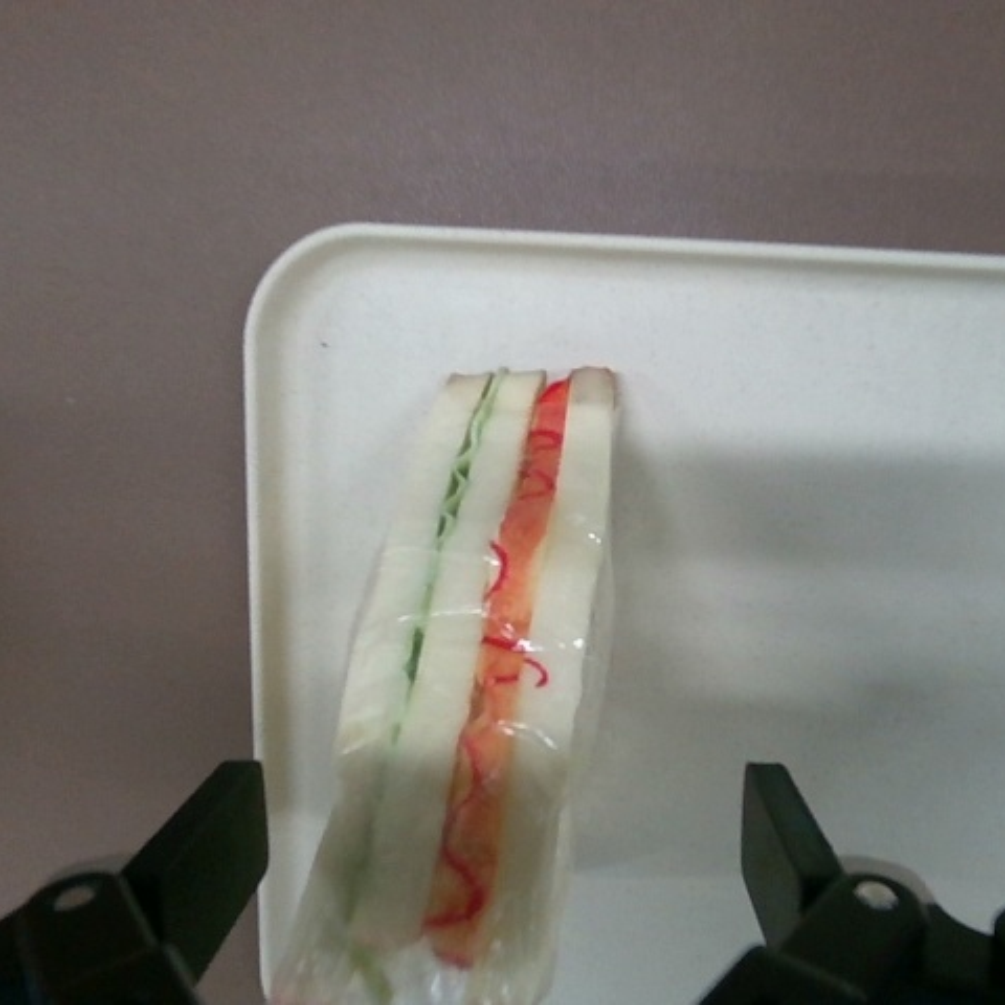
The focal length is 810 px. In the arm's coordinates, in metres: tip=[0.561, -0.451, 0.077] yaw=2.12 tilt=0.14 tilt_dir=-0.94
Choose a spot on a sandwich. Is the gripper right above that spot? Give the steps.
Sandwich: at (482, 681)
Going straight down, the gripper lands at: (510, 773)
Gap right in the image ≈ -0.004 m
Gap up in the image ≈ 0.021 m
Image right, in the arm's axes = (cos(yaw), sin(yaw)) = (cos(2.12), sin(2.12)) = (-0.522, 0.853)
Image up, in the arm's axes = (-sin(yaw), cos(yaw)) = (-0.853, -0.522)
Move = gap right × image right + gap up × image up = -0.004 × (-0.522, 0.853) + 0.021 × (-0.853, -0.522) = (-0.016, -0.014) m
Goal = tip + move = (0.561, -0.451) + (-0.016, -0.014) = (0.545, -0.465) m
Distance to move = √((-0.016)² + (-0.014)²) = 0.021 m
Lined up (within 0.02 m)? 0.021 ≥ 0.02, so no
